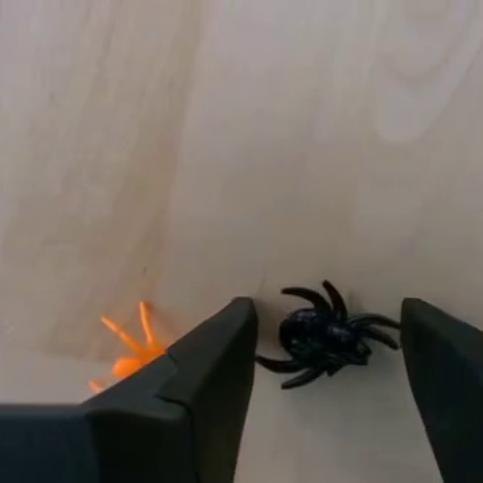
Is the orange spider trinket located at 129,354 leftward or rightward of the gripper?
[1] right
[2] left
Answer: [2]
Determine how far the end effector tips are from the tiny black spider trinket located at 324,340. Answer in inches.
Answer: 0.2 inches.
